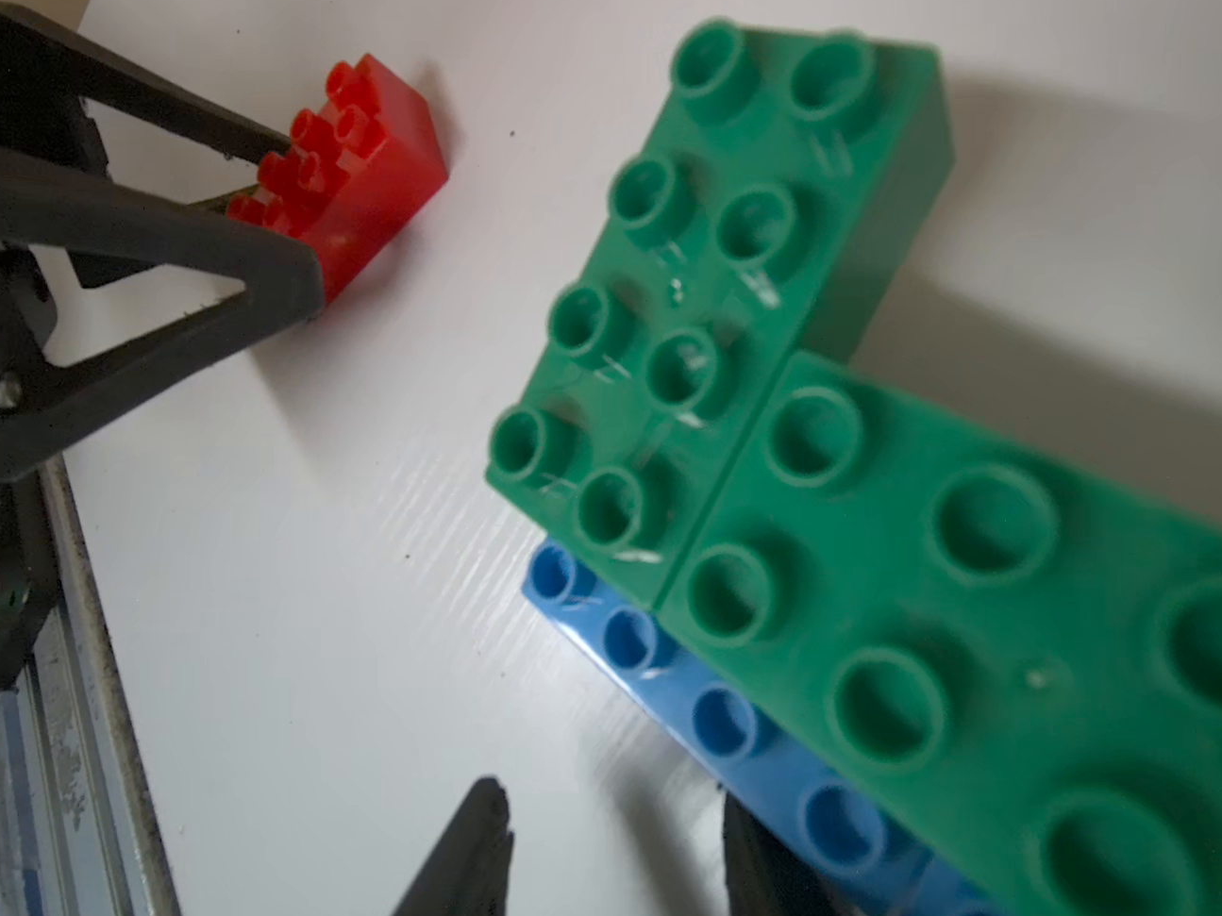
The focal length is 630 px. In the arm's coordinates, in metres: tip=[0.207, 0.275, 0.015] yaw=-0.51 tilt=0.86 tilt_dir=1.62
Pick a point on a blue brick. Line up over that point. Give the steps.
Blue brick: at (614, 631)
Going straight down, the gripper lands at: (642, 802)
Gap right in the picture ≈ 0.010 m (as if seen from straight overhead; perspective puts the point's pixel left of the landing spot)
Gap up in the picture ≈ 0.026 m
Picture right, in the arm's axes = (cos(yaw), sin(yaw)) = (cos(-0.51), sin(-0.51)) = (0.873, -0.488)
Picture up, in the arm's axes = (-sin(yaw), cos(yaw)) = (0.488, 0.873)
Move = gap right × picture right + gap up × picture up = 0.010 × (0.873, -0.488) + 0.026 × (0.488, 0.873) = (0.021, 0.018) m
Target = tip + move = (0.207, 0.275) + (0.021, 0.018) = (0.228, 0.293) m
Distance to move = √(0.021² + 0.018²) = 0.028 m
Already lined up (within 0.02 m)? 0.028 ≥ 0.02, so no
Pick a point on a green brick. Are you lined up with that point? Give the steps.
Green brick: at (772, 199)
Going straight down, the gripper lands at: (642, 802)
Gap right in the picture ≈ 0.036 m
Gap up in the picture ≈ 0.071 m
Picture right, in the arm's axes = (cos(yaw), sin(yaw)) = (cos(-0.51), sin(-0.51)) = (0.873, -0.488)
Picture up, in the arm's axes = (-sin(yaw), cos(yaw)) = (0.488, 0.873)
Move = gap right × picture right + gap up × picture up = 0.036 × (0.873, -0.488) + 0.071 × (0.488, 0.873) = (0.066, 0.044) m
Target = tip + move = (0.207, 0.275) + (0.066, 0.044) = (0.273, 0.319) m
Distance to move = √(0.066² + 0.044²) = 0.079 m
Lined up (within 0.02 m)? 0.079 ≥ 0.02, so no
